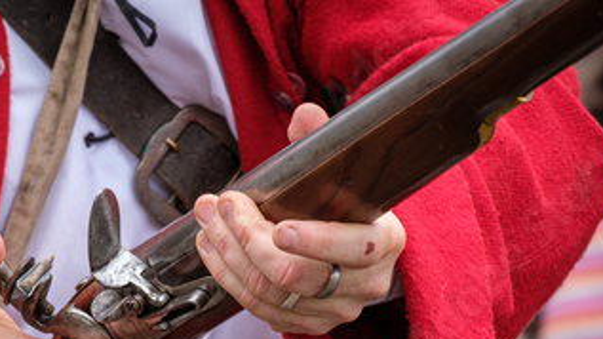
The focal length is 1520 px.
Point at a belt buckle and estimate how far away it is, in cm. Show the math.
Pixel: (172, 145)
Edges: (143, 204), (208, 109)
Size in the image = √((208 - 143)² + (204 - 109)²) = 115 px
True size ≈ 7.2 cm
Depth = focal length × true size / size in the image = 1520 × 7.2 / 115 = 95.2 cm
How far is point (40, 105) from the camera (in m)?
0.946
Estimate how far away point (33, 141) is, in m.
0.929
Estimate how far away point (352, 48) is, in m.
0.908
